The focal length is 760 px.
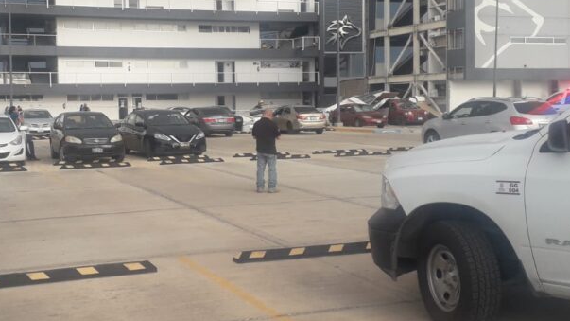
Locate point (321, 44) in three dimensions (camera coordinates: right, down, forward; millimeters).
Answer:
(3016, -9579, 62678)

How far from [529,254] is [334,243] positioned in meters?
3.93

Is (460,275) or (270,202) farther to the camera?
(270,202)

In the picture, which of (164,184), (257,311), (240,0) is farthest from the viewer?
(240,0)

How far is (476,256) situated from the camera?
5.25 meters

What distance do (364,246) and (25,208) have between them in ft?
19.6

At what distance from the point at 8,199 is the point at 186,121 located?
9.58 metres

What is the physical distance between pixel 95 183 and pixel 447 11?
40.7 metres

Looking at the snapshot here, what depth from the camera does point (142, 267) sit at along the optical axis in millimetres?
7661

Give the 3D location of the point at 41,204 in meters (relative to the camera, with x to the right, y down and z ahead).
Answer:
(-4.06, 0.73, 12.42)

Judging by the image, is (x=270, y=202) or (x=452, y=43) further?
(x=452, y=43)

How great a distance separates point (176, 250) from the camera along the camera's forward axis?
8544 mm

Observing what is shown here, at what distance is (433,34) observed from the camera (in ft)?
176

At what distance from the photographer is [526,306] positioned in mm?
6332

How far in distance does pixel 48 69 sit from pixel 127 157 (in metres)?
37.5

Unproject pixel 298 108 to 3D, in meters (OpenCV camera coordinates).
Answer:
(0.63, -2.51, 36.77)

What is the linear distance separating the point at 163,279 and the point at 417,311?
7.93 ft

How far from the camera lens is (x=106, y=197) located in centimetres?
1318

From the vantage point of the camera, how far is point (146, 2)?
57.6 m

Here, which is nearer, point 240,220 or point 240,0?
point 240,220

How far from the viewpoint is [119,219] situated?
10785mm

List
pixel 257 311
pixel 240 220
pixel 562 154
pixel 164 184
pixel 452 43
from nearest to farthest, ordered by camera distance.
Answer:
pixel 562 154
pixel 257 311
pixel 240 220
pixel 164 184
pixel 452 43

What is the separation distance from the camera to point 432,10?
177ft
